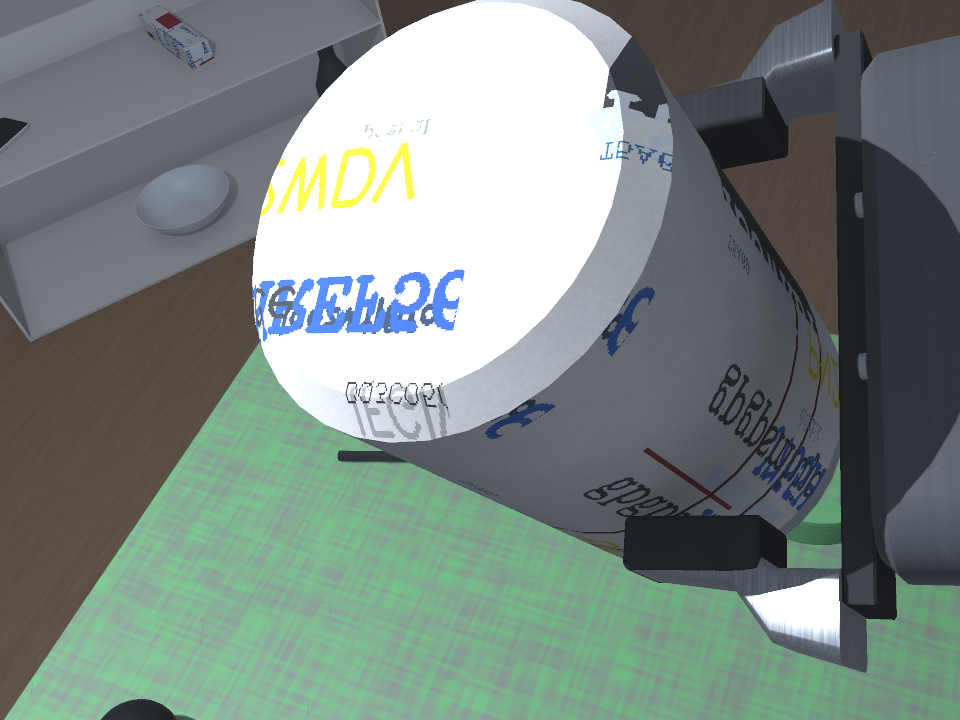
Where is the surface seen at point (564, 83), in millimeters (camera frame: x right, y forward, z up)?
(14, 172, 46)

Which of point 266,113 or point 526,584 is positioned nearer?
point 526,584

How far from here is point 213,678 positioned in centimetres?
60.0

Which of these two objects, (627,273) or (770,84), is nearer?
(627,273)

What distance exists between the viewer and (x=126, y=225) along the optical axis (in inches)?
81.91

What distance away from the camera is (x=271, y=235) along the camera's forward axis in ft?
0.648

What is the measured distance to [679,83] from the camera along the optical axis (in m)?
2.113

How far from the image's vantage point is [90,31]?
75.39 inches

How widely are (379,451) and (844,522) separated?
511mm

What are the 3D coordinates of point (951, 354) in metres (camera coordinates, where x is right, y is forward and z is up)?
(0.083, 0.182, 0.001)

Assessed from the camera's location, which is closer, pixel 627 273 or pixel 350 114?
pixel 627 273

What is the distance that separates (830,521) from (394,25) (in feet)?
6.830

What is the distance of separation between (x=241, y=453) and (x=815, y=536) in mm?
376

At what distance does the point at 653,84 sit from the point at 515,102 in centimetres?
2.4

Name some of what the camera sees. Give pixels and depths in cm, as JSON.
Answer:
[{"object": "jar", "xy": [541, 282], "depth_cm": 16.1}]

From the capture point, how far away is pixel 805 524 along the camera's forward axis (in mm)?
582

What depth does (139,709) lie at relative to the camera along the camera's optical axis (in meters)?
0.548

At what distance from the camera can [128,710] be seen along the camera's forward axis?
54.7cm
